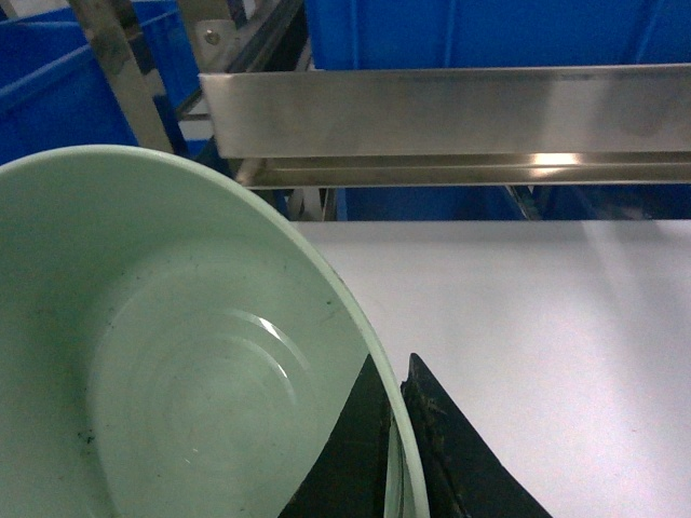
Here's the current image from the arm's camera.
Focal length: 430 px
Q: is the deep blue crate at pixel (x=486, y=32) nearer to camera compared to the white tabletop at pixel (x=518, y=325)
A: Yep
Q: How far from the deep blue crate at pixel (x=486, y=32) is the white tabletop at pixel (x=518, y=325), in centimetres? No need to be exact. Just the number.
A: 24
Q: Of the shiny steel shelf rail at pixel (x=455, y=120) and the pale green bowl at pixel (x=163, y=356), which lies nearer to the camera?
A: pale green bowl
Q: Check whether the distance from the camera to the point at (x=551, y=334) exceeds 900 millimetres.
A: Nope
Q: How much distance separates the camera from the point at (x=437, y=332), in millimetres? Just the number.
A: 386
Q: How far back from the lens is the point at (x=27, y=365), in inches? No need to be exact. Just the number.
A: 4
